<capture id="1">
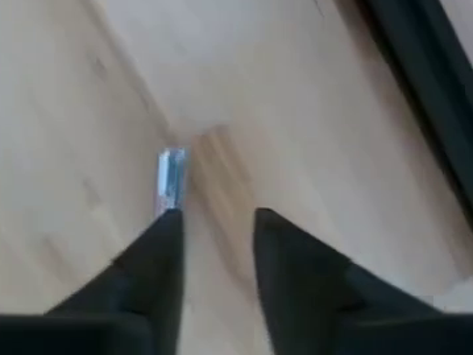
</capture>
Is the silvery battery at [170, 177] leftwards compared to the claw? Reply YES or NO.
YES.
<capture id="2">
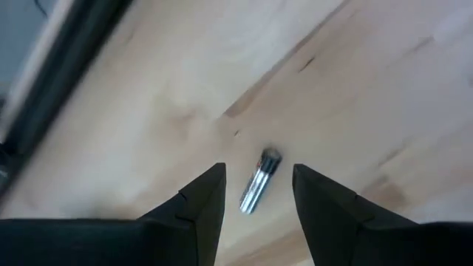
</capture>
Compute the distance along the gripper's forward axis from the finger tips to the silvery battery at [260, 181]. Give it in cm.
5.4
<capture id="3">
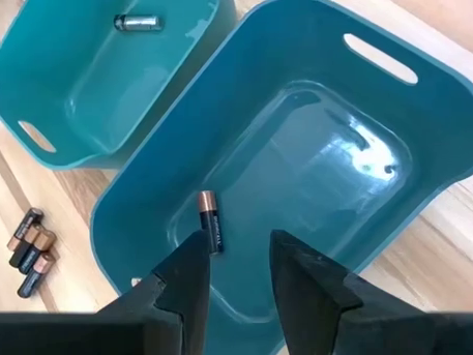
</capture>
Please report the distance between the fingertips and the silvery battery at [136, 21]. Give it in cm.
28.4
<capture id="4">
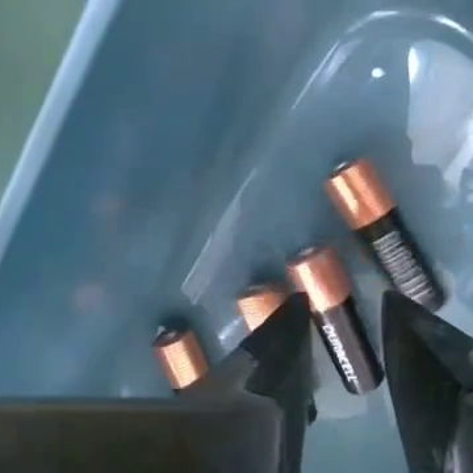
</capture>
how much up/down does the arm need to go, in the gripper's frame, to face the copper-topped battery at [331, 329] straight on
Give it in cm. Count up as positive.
-1.1
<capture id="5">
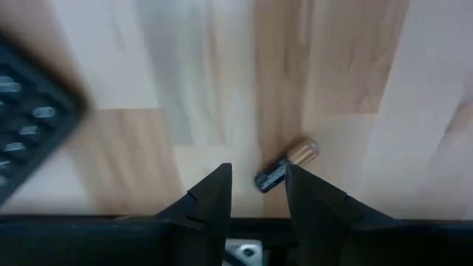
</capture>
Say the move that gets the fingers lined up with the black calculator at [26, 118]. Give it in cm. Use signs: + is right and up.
[-13.6, 1.7]
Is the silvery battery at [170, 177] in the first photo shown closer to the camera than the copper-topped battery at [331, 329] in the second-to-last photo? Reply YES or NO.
NO.
